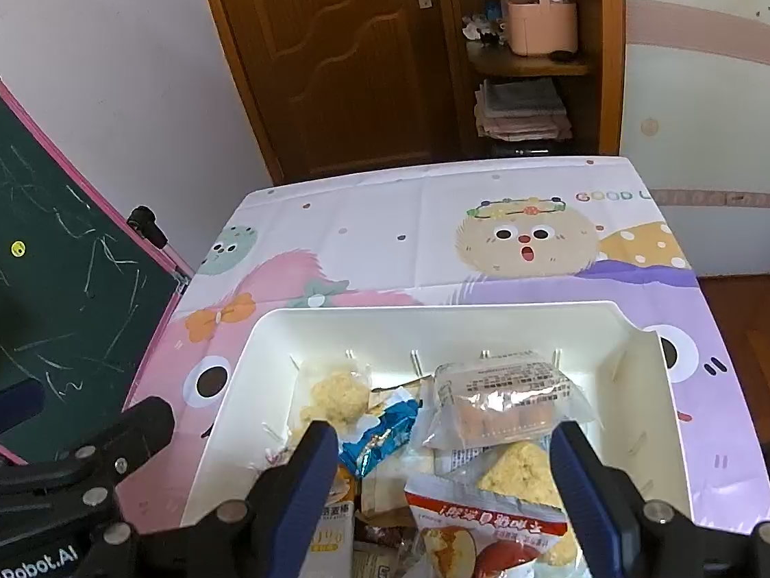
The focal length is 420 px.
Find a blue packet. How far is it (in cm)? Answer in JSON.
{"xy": [390, 432], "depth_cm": 28.8}
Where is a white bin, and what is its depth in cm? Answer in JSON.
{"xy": [614, 361], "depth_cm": 32.7}
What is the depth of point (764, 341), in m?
1.076
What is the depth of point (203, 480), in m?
0.244
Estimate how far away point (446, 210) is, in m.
0.547
